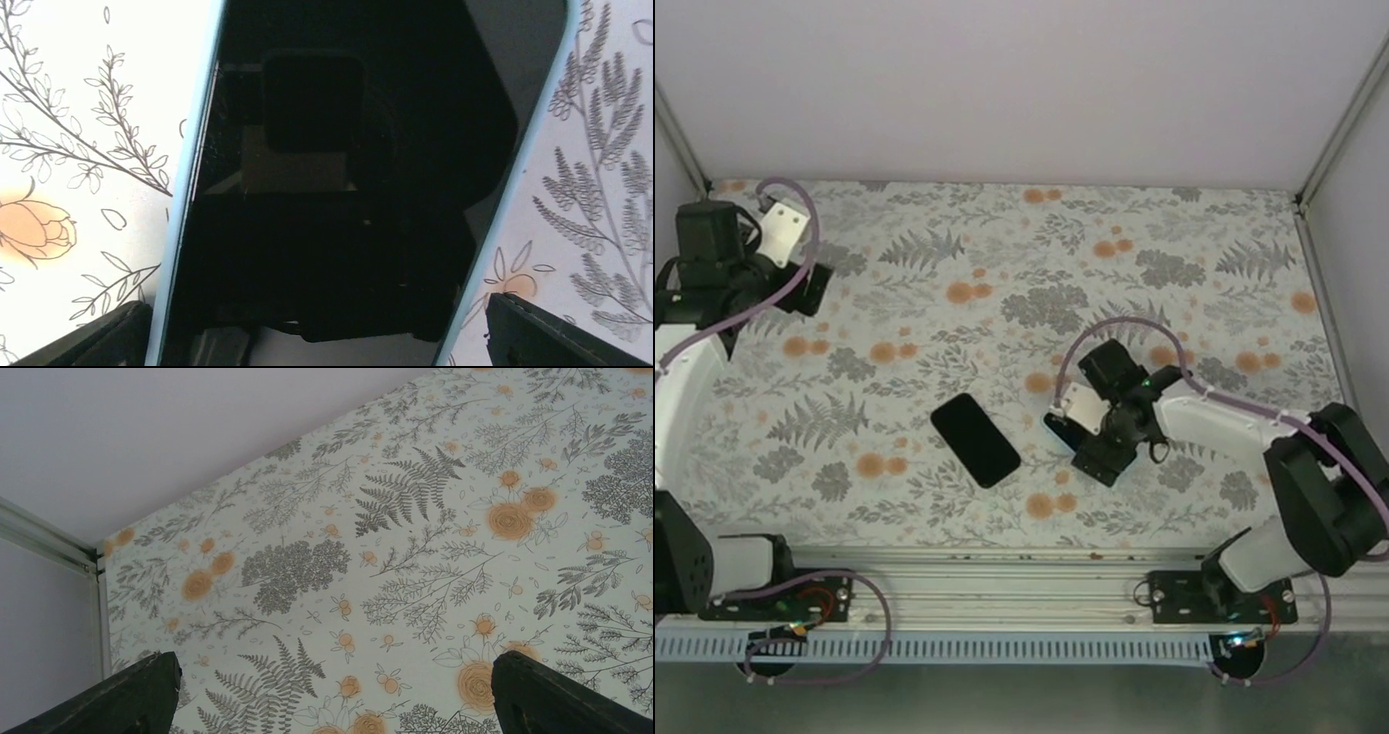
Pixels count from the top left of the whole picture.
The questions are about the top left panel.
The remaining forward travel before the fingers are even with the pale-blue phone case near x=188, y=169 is 0.9 centimetres.
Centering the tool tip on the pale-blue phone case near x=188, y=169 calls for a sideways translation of 3.4 centimetres to the left.
